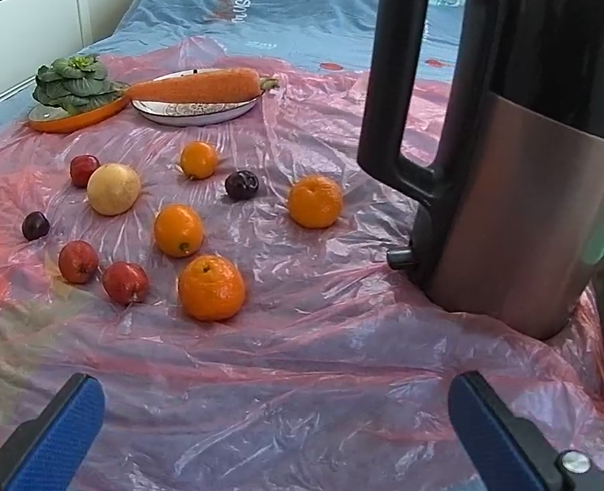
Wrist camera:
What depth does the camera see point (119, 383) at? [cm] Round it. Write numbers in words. twenty-one centimetres
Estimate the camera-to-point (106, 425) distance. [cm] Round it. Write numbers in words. nineteen centimetres
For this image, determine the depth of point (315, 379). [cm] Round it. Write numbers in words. twenty-two centimetres
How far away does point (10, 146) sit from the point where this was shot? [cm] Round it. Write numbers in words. forty-three centimetres
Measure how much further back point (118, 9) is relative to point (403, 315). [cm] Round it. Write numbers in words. one hundred thirteen centimetres
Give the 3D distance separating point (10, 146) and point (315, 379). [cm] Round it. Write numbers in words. fifty centimetres
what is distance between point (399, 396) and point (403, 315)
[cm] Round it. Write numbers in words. six centimetres
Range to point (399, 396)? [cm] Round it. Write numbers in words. twenty-one centimetres
